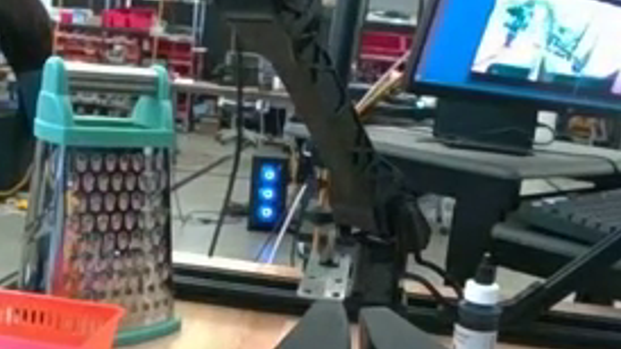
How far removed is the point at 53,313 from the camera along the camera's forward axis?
1.737ft

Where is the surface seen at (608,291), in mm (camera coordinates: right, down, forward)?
(317, 125, 786)

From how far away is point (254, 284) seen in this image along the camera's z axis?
68.7 centimetres

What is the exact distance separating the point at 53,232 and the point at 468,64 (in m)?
0.50

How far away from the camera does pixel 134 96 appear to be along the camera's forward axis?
61.9cm

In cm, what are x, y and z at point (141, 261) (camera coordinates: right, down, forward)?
(-14.9, 7.7, 64.2)

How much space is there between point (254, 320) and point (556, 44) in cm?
51.6

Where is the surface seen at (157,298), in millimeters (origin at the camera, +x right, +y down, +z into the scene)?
(-132, 106, 623)

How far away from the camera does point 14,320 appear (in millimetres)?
532

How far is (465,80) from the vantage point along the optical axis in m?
0.86

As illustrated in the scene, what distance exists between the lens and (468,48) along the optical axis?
849mm

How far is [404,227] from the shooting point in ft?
2.34

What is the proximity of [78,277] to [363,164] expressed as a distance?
0.27 m

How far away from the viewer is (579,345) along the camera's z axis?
659 millimetres

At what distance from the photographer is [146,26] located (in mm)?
3993
